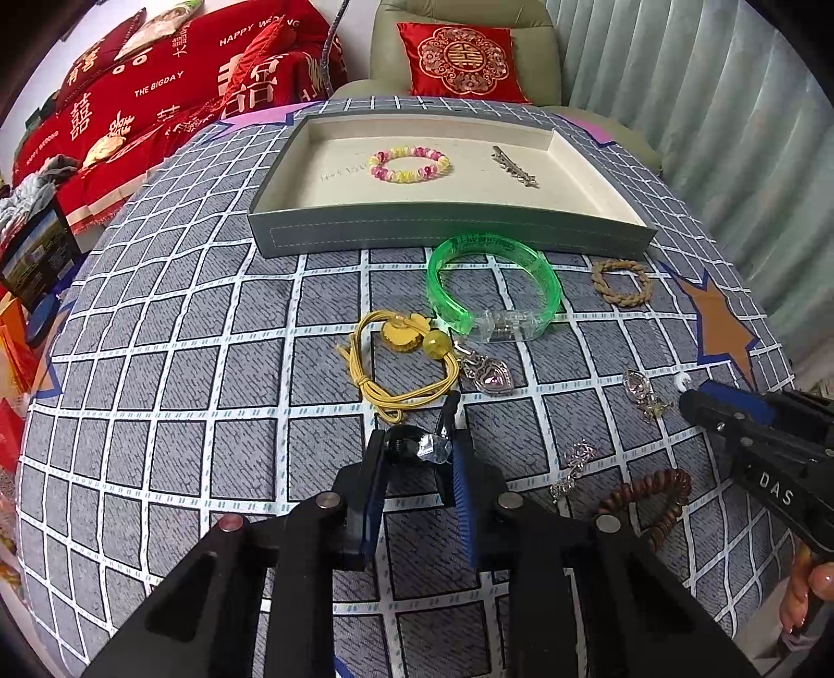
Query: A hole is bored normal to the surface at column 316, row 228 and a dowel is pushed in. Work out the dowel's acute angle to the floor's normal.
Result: approx. 89°
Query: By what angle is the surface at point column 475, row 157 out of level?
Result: approx. 1°
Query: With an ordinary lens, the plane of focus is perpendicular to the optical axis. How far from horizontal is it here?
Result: approx. 34°
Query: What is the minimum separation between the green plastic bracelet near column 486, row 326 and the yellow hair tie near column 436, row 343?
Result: approx. 9 millimeters
